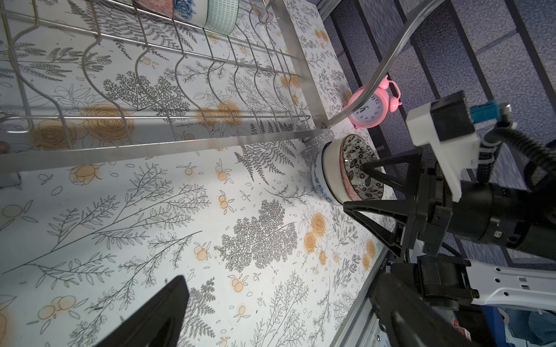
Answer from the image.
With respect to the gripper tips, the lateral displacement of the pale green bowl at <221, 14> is seven centimetres to the left.
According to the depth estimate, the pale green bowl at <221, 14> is twenty-four centimetres from the camera.
